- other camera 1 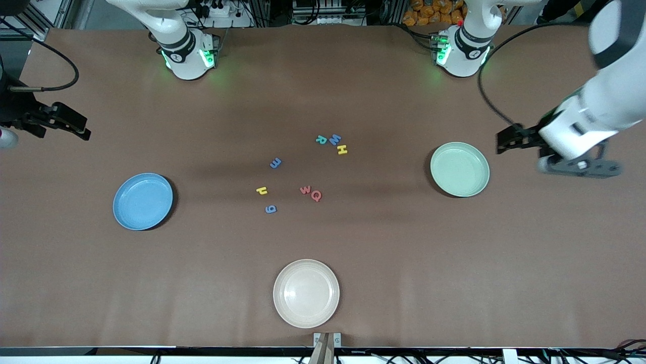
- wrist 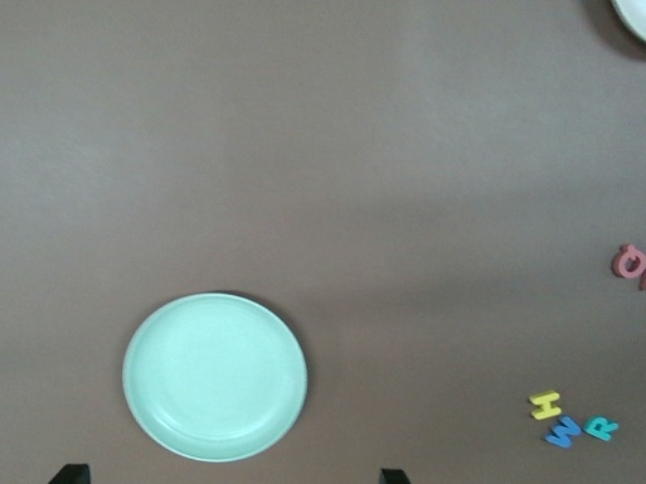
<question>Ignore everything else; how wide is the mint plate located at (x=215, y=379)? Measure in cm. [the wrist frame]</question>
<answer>about 20.3 cm</answer>
